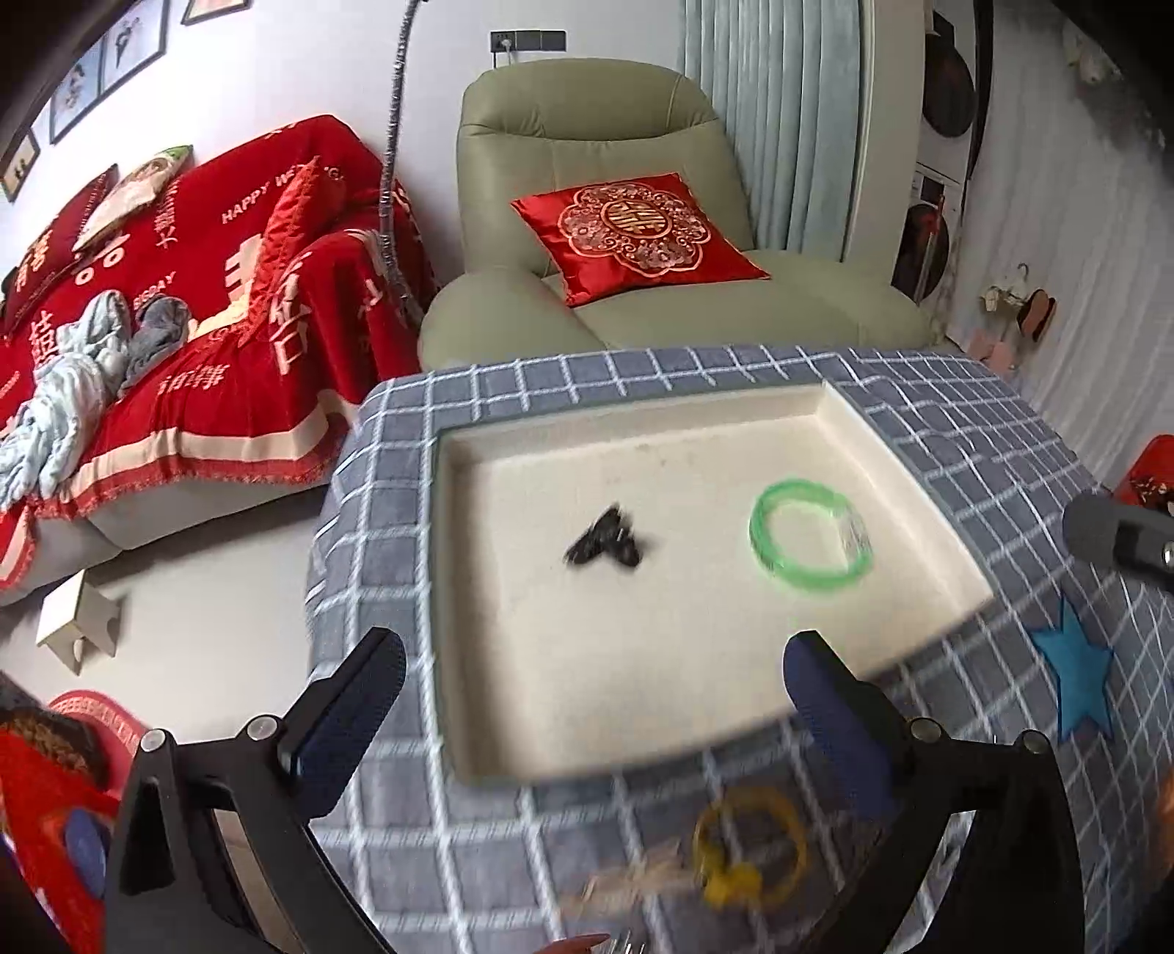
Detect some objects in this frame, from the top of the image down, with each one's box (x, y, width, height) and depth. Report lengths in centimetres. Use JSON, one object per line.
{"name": "green leather armchair", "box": [420, 59, 513, 310], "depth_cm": 82.7}
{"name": "red decorative pillow", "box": [248, 156, 99, 172], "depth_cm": 60.6}
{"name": "red decorative pillow", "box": [512, 173, 258, 134], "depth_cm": 75.4}
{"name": "white rectangular tray", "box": [429, 385, 564, 397], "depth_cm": 19.6}
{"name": "green ring", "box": [749, 479, 123, 112], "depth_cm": 26.1}

